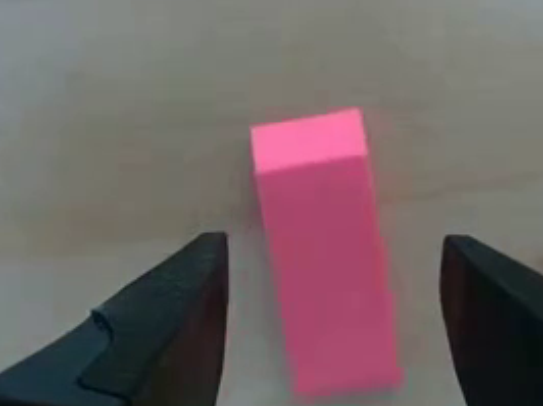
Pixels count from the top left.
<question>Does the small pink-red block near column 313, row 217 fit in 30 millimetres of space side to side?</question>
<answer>yep</answer>
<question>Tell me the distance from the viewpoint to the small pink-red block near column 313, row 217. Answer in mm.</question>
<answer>112 millimetres</answer>
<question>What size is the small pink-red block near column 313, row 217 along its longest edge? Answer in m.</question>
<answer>0.050 metres</answer>
